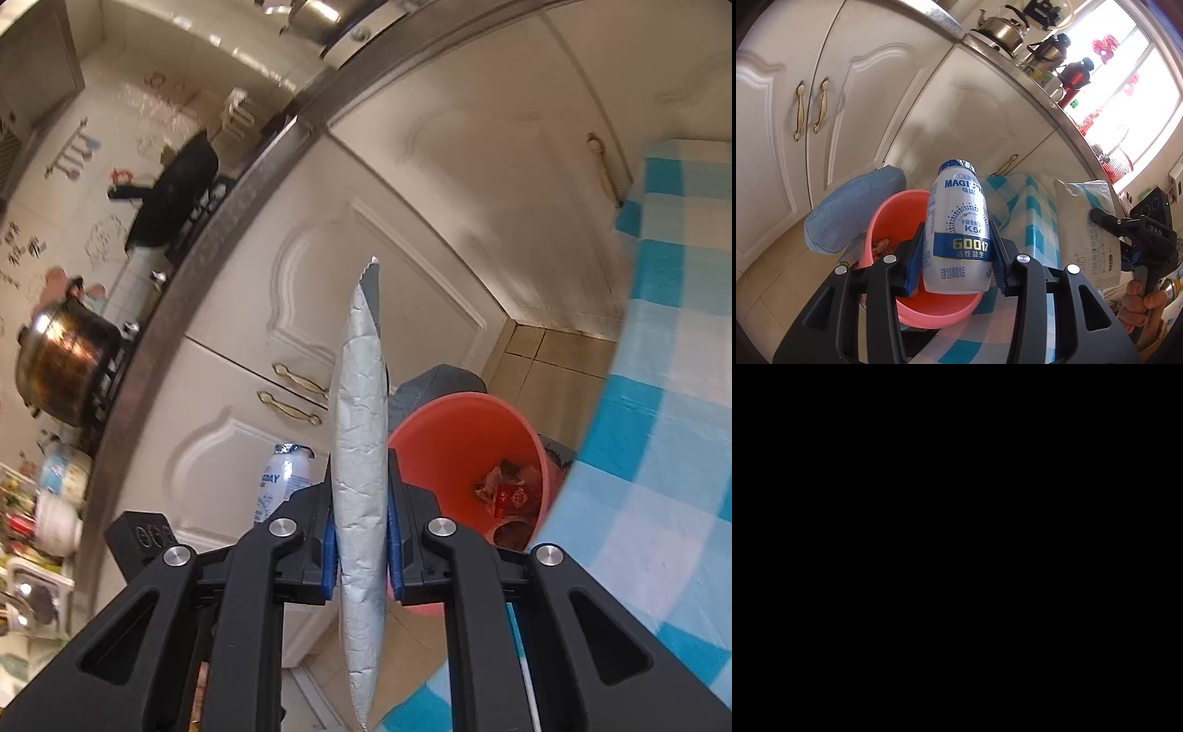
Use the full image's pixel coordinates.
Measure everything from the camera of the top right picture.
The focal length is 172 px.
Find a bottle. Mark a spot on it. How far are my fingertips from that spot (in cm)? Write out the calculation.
Where the fingertips would meet: pixel (956, 228), depth ≈ 13.1 cm
Bottle: pixel (958, 223), depth ≈ 9.4 cm
Ahead = object depth - fingertip depth = 9.4 - 13.1 = -3.7 cm
Right of the fingertips ≈ 0.1 cm
Down from the fingertips ≈ -1.2 cm
Straight-line distance = sqrt(ahead^2 + right^2 + down^2) = sqrt((-3.7)^2 + 0.1^2 + (-1.2)^2) = 3.9 cm
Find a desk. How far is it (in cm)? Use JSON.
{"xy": [1026, 201], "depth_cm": 39.2}
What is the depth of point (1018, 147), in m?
0.518
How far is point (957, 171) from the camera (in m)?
0.122
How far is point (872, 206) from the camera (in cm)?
27.9
